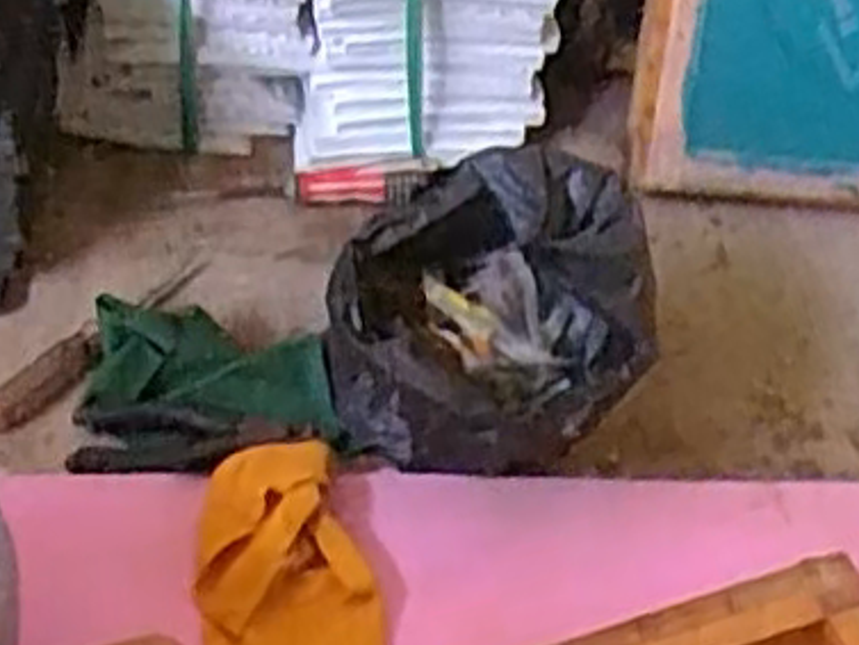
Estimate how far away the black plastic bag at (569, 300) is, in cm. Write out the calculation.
Edges: (324, 300), (656, 300)
Real span ≈ 18.7 cm
Span in pixels = 656 - 324 = 332 px
Focal length ≈ 1360 px
Depth = focal length × real span / span in pixels = 1360 × 18.7 / 332 = 76.6 cm
